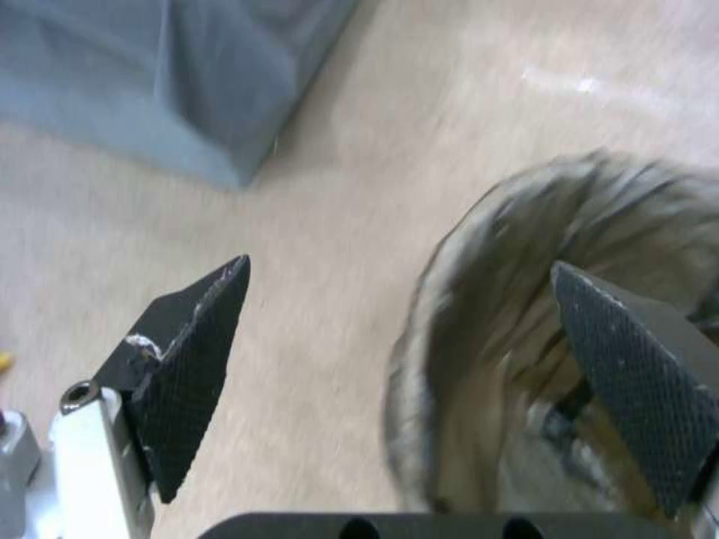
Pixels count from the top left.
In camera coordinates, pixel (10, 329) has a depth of 56.4 cm.
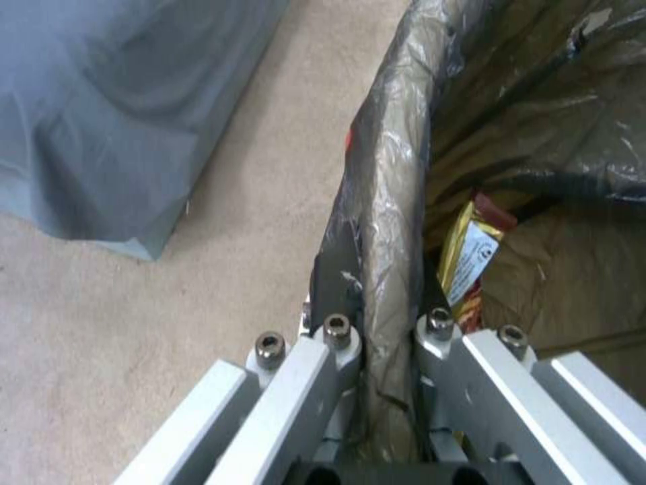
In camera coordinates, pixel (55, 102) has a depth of 33.8 cm.
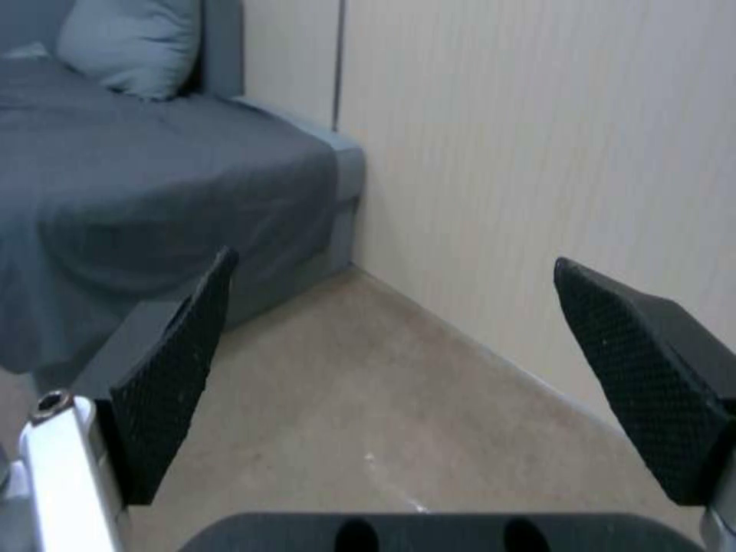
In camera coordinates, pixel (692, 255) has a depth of 66.5 cm.
